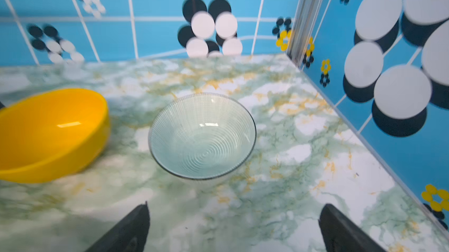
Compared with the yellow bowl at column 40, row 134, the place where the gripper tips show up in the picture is lower.
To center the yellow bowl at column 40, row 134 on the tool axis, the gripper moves 8.9 inches to the left and 1.0 inches down.
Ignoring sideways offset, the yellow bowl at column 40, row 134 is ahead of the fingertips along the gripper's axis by 4.5 inches.
